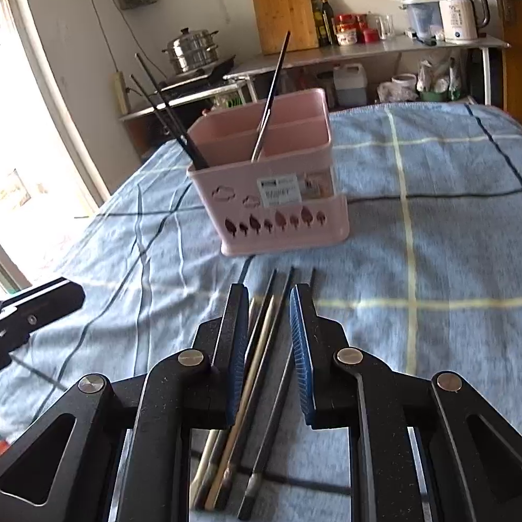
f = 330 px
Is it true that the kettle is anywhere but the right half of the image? no
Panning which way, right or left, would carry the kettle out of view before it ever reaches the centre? left
